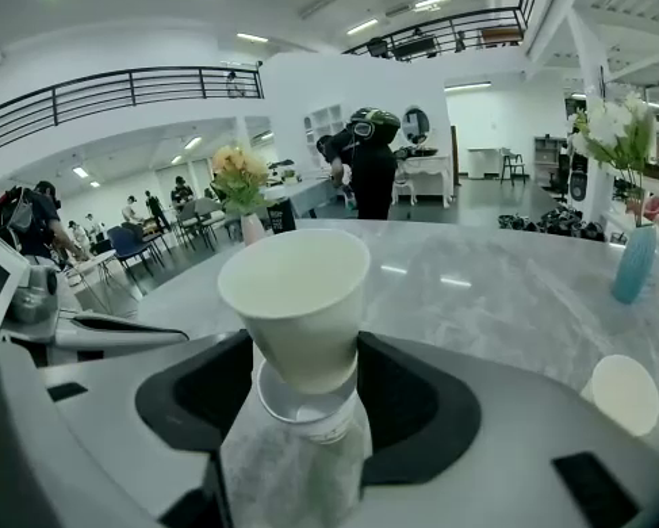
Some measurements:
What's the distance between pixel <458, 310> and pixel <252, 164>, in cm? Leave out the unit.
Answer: 48.3
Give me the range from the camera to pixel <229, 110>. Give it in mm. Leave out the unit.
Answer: 3307
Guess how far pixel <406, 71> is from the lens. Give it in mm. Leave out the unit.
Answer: 2327
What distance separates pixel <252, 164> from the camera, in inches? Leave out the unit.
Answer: 16.2
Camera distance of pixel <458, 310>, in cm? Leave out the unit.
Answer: 27.2
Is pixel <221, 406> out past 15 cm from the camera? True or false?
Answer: false
